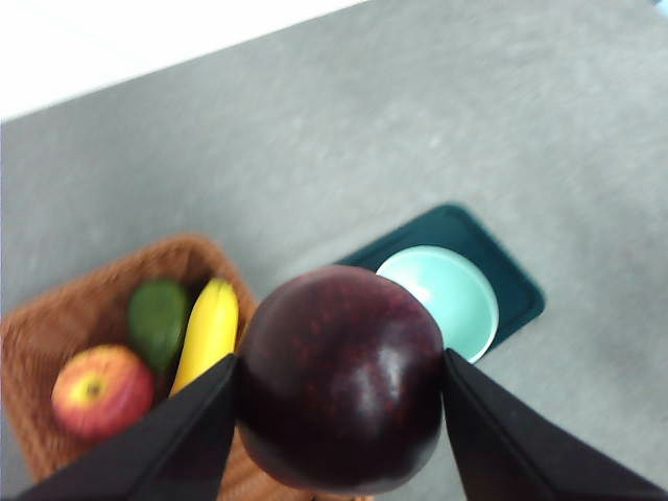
(1) What's the distance from my viewpoint to the spot at pixel <430, 437>? Tell me briefly.
Solution: 4.4 inches or so.
(2) How far does the camera sit from the plum at <342, 394>? Answer in a sentence.
Solution: Its depth is about 4.0 inches.
(3) Not the pixel distance, the real one: how far is the spot at pixel <150, 424> from the plum at <342, 394>? Tell me briefly.
Solution: 1.5 inches or so.
(4) At what distance from the camera does the spot at pixel <578, 45> appear? Tell me briefly.
Solution: Around 29.3 inches.
(5) Give me the depth of the spot at pixel <150, 424>. Tell me briefly.
Solution: Depth: 3.4 inches.
(6) whats closer to the camera the spot at pixel <129, 44> or the spot at pixel <570, 360>
Tell me briefly.
Solution: Should be the spot at pixel <570, 360>.
(7) How far back from the lens is the spot at pixel <245, 174>? Answer in a sentence.
Solution: The depth is 21.9 inches.
(8) Please report the distance between the lens and the spot at pixel <594, 72>. Tell me briefly.
Solution: About 28.2 inches from the camera.
